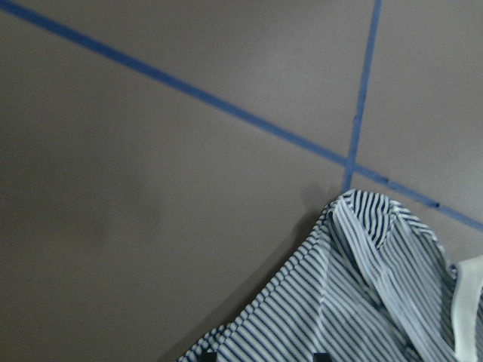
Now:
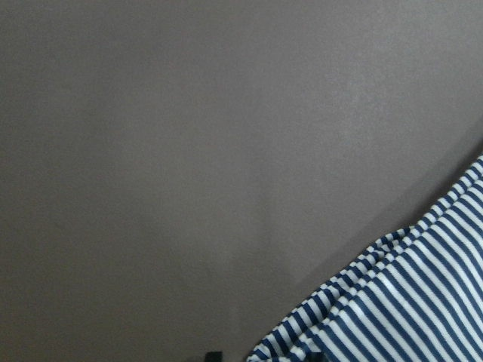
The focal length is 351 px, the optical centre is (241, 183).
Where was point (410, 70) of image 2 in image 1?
[239, 206]
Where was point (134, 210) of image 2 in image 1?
[20, 334]
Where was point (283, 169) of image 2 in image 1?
[140, 290]
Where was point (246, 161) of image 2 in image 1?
[111, 286]
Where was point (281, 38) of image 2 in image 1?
[144, 188]
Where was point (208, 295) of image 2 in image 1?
out of view
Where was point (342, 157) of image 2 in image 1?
[185, 276]
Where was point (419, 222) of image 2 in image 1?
[230, 326]
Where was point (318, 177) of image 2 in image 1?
[166, 293]
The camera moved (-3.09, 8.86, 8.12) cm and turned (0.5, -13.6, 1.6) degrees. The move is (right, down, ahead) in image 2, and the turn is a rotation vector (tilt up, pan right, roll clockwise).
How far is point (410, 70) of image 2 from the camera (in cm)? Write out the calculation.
Match in image 1: (239, 206)
Lens distortion: small
Without the rotation = (239, 206) rotated by (-0.5, 13.6, -1.6) degrees = (325, 209)
Parallax in y = 209 − 70 = 139 px
Pixels from centre = 209 − 183 = 26 px
Depth = (focal length × move down − pixels from centre × move ahead) / parallax = (351 × 8.86 − 26 × 8.12) / 139 = (3109.86 − 211.12) / 139 = 2898.74 / 139 = 20.9 cm
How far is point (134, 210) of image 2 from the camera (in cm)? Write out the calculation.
Match in image 1: (20, 334)
Lens distortion: small
Without the rotation = (20, 334) rotated by (-0.5, 13.6, -1.6) degrees = (126, 326)
Parallax in y = 326 − 210 = 116 px
Pixels from centre = 326 − 183 = 143 px
Depth = (focal length × move down − pixels from centre × move ahead) / parallax = (351 × 8.86 − 143 × 8.12) / 116 = (3109.86 − 1161.16) / 116 = 1948.7 / 116 = 16.8 cm
